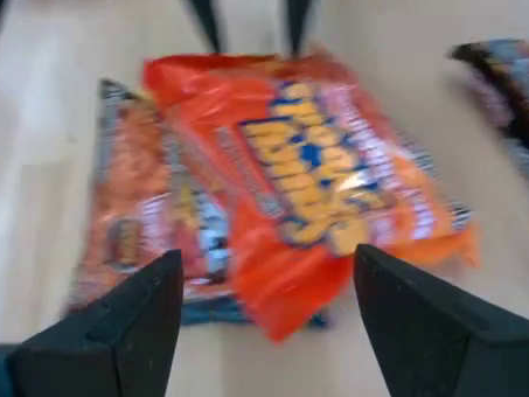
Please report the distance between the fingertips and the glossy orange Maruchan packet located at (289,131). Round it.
Approximately 3 in
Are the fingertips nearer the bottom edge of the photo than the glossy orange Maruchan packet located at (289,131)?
Yes
